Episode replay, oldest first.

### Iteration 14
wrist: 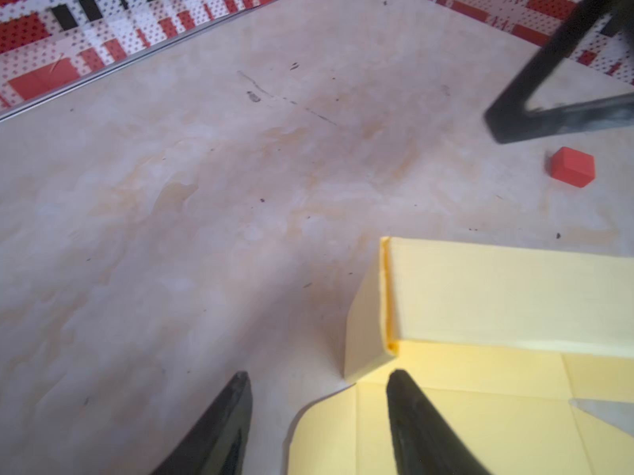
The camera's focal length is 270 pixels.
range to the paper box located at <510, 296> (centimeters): 9.3
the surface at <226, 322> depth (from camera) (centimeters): 18.7

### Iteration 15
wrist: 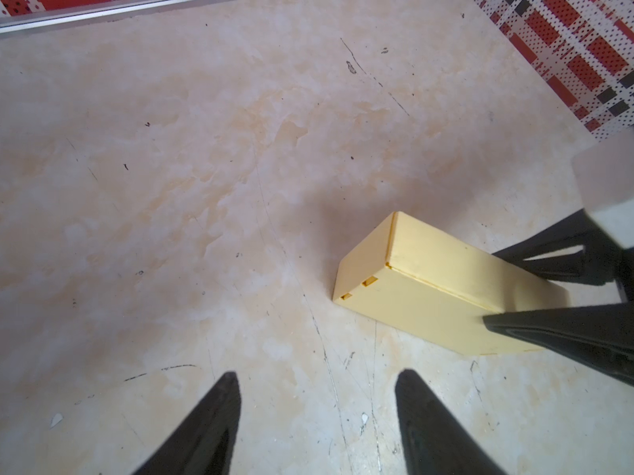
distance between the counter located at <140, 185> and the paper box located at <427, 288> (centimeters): 25.4
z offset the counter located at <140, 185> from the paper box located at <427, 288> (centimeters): 7.1
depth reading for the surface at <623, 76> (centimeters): 46.2
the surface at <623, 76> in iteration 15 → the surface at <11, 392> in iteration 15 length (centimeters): 87.3
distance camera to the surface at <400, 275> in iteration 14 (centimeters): 9.7
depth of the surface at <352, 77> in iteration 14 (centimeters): 33.2
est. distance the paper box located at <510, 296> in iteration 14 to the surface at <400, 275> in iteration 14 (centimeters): 3.8
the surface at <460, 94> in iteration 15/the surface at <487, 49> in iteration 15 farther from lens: surface at <487, 49> in iteration 15
